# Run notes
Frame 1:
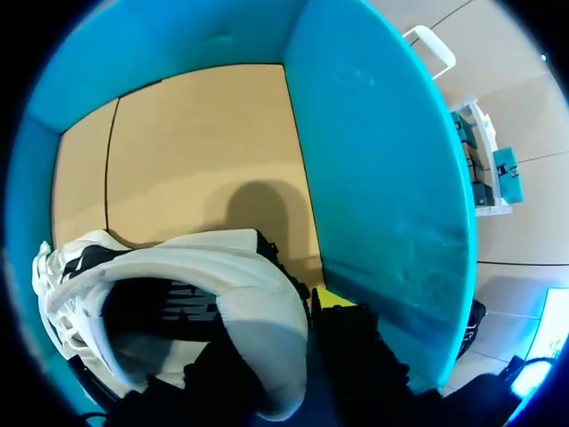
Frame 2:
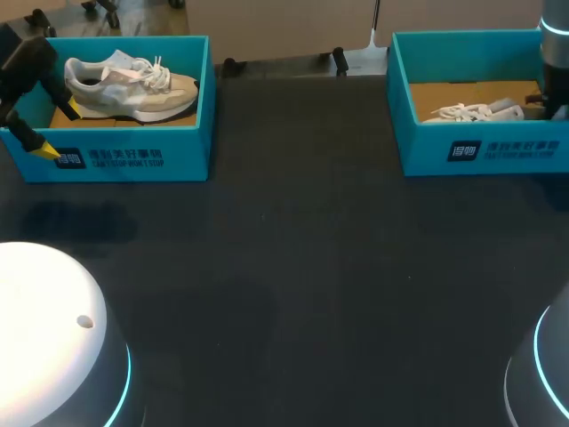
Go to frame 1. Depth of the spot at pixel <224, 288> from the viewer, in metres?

0.066

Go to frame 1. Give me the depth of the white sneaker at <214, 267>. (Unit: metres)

0.071

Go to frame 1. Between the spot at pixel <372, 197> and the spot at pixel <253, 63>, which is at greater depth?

spot at pixel <253, 63>

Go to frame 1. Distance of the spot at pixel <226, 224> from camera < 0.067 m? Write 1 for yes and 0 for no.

0

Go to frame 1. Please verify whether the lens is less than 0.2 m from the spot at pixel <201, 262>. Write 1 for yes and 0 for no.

1

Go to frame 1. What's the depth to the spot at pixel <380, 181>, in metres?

0.085

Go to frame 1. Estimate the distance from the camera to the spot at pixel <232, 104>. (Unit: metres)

0.152

